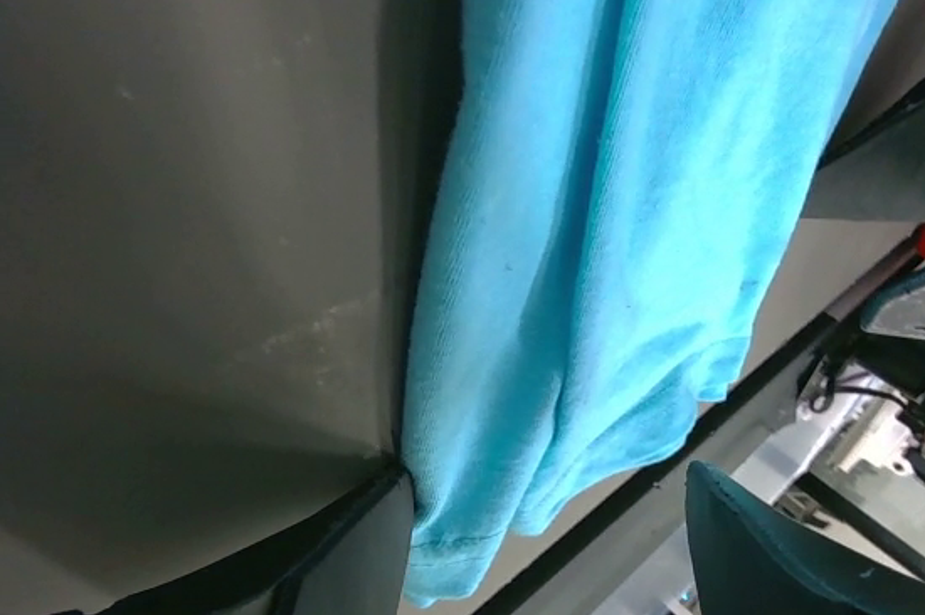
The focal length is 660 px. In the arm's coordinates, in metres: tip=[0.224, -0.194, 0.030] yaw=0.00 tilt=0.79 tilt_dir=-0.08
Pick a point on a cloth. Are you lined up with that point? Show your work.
Cloth: pixel (641, 133)
Going straight down, the gripper lands at: (514, 452)
Offset right in the picture ≈ 0.035 m
Offset up in the picture ≈ 0.067 m
Picture right, in the arm's axes = (cos(yaw), sin(yaw)) = (cos(0.00), sin(0.00)) = (1.000, 0.000)
Picture up, in the arm's axes = (-sin(yaw), cos(yaw)) = (0.000, 1.000)
Move = offset right × picture right + offset up × picture up = 0.035 × (1.000, 0.000) + 0.067 × (0.000, 1.000) = (0.035, 0.067) m
Goal = tip + move = (0.224, -0.194) + (0.035, 0.067) = (0.259, -0.127) m
Distance to move = √(0.035² + 0.067²) = 0.076 m
Lined up (within 0.02 m)? 0.076 ≥ 0.02, so no
